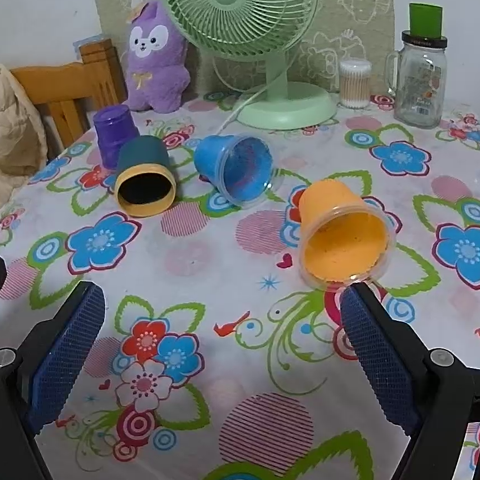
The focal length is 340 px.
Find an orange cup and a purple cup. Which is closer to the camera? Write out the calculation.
Orange cup: pixel (342, 236), depth ≈ 29.5 cm
Purple cup: pixel (114, 135), depth ≈ 43.1 cm
Depths: 29.5 < 43.1
Closer to the camera: orange cup
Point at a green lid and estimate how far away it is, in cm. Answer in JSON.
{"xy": [426, 20], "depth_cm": 36.9}
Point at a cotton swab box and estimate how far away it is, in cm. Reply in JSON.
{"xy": [353, 82], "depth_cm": 50.9}
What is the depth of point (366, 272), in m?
0.26
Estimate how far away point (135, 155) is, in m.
0.37
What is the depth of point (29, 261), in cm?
33.1
